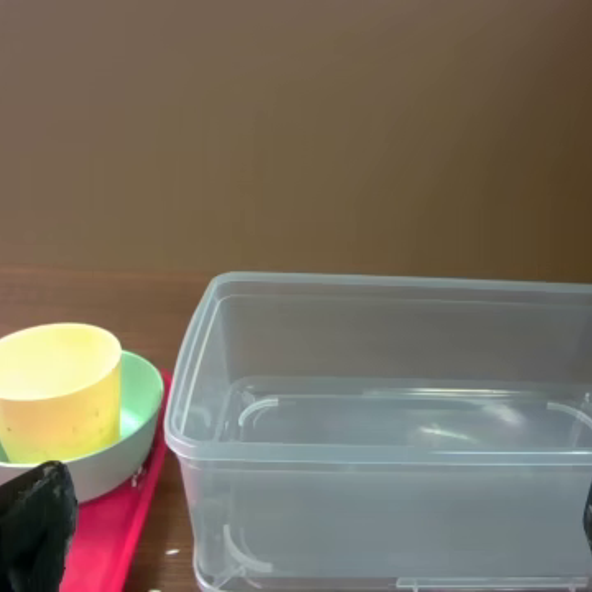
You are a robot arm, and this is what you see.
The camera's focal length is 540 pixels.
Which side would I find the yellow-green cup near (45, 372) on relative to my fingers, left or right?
Left.
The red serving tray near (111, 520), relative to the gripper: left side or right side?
Left.
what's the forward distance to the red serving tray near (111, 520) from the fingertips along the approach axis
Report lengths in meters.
0.149 meters.
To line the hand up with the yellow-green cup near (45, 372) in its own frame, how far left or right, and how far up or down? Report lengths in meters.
Left by 0.175 meters / down by 0.106 meters.
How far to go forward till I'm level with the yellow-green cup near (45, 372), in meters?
0.202 meters.
